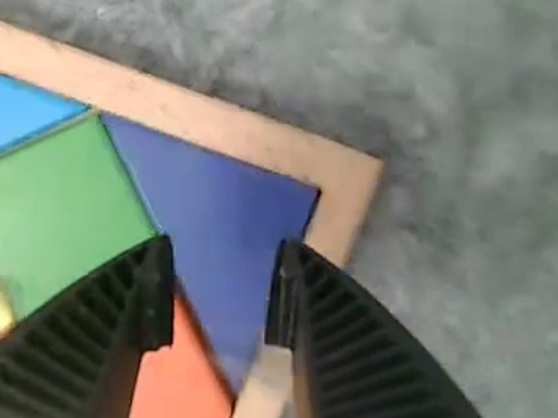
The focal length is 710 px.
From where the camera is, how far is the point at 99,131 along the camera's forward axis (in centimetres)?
15.1

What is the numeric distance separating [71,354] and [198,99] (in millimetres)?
71

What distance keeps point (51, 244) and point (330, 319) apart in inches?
2.95

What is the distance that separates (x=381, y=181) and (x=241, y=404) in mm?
58

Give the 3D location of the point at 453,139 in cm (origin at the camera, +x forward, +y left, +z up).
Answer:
(15.8, -3.7, 1.5)

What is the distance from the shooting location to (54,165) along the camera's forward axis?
15.3 cm

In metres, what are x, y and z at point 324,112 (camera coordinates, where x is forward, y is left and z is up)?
(0.156, -0.010, 0.021)

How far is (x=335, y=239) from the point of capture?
0.158m

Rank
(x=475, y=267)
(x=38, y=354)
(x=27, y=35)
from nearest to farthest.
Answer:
(x=38, y=354)
(x=27, y=35)
(x=475, y=267)

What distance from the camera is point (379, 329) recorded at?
0.355 feet

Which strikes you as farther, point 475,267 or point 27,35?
point 475,267

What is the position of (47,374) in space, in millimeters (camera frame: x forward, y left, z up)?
(93, 30, -21)

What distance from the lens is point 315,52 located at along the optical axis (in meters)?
0.153

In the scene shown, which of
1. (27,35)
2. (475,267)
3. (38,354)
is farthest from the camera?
(475,267)

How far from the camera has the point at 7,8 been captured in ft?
0.484

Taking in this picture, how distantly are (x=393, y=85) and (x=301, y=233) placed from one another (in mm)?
38

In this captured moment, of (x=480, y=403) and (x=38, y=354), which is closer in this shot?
(x=38, y=354)

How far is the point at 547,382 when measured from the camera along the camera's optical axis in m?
0.175

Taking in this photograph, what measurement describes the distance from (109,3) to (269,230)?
6.0cm

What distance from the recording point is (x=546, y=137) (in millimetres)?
159

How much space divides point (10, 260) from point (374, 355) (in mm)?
91

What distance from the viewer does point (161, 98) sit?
5.95 inches
